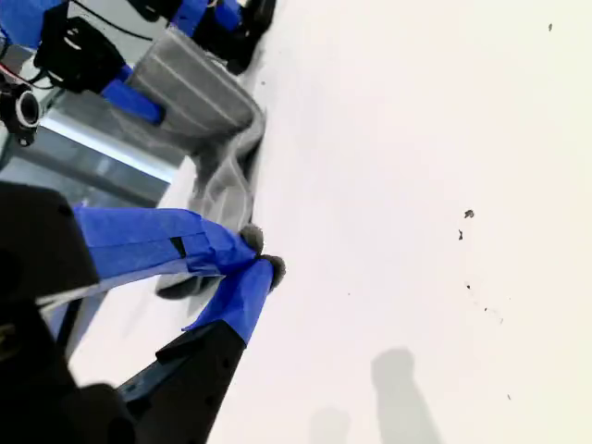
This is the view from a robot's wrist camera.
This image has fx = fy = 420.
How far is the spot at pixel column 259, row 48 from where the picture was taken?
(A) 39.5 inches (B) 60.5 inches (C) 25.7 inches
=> C
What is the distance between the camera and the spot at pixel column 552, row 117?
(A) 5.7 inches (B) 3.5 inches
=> A
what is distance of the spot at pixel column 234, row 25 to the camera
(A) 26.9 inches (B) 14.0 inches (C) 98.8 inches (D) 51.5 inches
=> A
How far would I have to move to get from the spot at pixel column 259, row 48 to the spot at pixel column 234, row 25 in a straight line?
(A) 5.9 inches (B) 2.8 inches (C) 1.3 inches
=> B
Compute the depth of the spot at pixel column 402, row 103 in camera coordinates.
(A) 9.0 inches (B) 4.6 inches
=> A
